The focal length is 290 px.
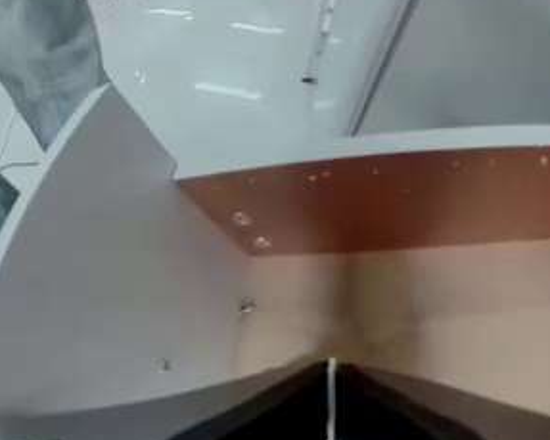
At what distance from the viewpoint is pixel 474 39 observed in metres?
0.329

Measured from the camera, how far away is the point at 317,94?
0.870 metres

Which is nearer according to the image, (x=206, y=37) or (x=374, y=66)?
(x=374, y=66)

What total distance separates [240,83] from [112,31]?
28.52 inches

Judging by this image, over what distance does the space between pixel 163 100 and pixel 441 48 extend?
880mm

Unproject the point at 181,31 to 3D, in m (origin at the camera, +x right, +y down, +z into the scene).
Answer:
(-0.413, -0.763, 1.076)

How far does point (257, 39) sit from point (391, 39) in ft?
2.798

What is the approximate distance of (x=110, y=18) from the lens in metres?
1.168

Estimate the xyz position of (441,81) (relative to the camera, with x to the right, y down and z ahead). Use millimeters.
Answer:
(275, -242, 410)

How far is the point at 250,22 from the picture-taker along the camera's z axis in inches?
42.75

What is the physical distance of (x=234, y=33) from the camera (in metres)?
1.054

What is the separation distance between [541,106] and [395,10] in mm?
364

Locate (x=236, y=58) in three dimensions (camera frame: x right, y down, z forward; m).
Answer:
(-0.159, -0.593, 1.004)

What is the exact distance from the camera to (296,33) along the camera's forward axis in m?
1.050

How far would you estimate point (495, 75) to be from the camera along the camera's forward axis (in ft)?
1.212

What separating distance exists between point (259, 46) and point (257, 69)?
0.136 meters

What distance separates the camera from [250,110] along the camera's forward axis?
920mm

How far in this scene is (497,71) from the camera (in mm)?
363

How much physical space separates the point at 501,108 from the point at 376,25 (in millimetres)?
300
